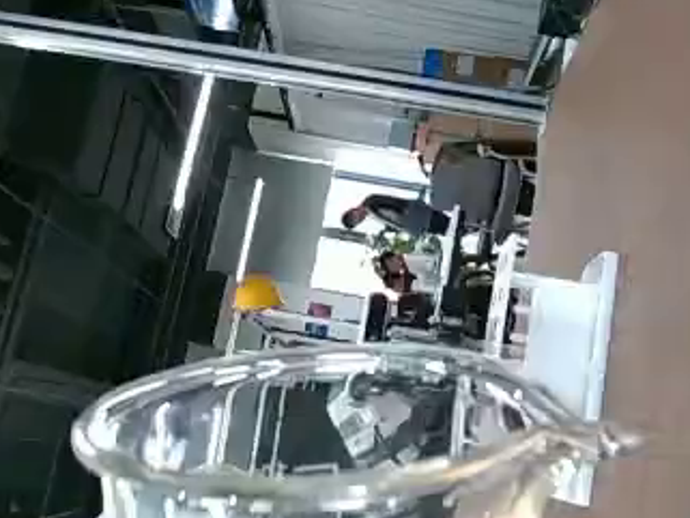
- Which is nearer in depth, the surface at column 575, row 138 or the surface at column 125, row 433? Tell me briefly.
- Going with the surface at column 125, row 433.
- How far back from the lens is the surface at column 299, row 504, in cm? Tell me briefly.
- 10.3 centimeters from the camera.
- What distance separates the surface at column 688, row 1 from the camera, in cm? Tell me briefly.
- Roughly 62.5 centimeters.
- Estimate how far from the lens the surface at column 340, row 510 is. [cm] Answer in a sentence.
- I'd say 10.3 centimeters.
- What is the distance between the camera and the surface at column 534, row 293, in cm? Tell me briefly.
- Approximately 73.8 centimeters.
